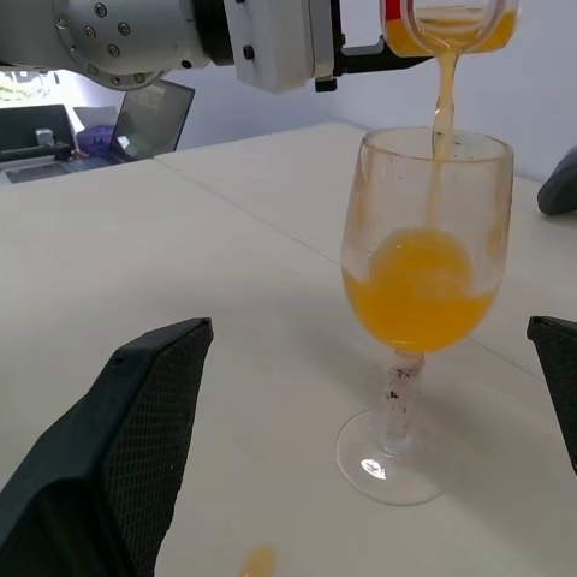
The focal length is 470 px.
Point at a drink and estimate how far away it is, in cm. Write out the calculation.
Position in the image: (416, 301)
Opposite edges: (366, 327), (469, 258)
Apparent size = sqrt((469 - 366)^2 + (327 - 258)^2) = 124 px
Physical size: about 5.1 cm
Distance = focal length * physical size / apparent size = 470 * 5.1 / 124 = 19.3 cm
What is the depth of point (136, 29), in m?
0.218
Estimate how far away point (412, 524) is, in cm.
24.2
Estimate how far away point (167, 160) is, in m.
0.738
